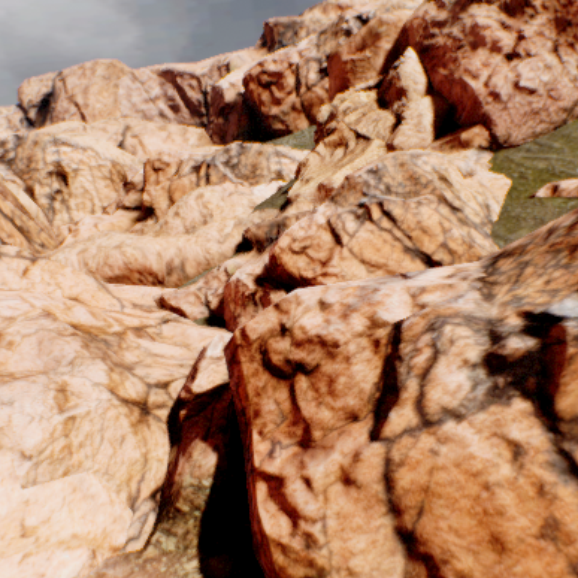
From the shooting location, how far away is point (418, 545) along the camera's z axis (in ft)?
18.2

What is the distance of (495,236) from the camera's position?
14028 millimetres

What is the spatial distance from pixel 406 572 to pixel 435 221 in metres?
9.53

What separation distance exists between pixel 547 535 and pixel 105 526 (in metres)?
7.47

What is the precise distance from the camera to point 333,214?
44.1ft

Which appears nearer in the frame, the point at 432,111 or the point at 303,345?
the point at 303,345

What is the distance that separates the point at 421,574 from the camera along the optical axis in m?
5.45

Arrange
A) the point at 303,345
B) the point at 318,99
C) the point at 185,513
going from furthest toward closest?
the point at 318,99, the point at 185,513, the point at 303,345

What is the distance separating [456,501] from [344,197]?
986 cm

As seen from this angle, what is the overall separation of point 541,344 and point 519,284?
1509 mm

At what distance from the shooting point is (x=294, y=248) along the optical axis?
13417mm

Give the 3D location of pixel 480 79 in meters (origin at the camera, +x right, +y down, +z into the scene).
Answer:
(6.36, -6.91, 16.99)

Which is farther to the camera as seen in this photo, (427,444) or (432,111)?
(432,111)

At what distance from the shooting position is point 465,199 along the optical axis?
1427cm

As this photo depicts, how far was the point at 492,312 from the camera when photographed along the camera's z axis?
6.75 metres

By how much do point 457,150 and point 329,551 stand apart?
1473 cm

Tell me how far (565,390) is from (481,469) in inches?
50.3

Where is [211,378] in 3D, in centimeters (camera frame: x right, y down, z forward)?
(-183, 212, 1096)

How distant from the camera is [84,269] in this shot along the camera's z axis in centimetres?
1784

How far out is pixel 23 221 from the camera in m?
19.7

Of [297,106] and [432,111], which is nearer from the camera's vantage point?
[432,111]

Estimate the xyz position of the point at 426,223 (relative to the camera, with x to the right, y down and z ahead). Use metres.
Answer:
(3.63, -1.69, 13.09)

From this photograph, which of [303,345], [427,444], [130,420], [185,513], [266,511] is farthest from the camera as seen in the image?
[130,420]
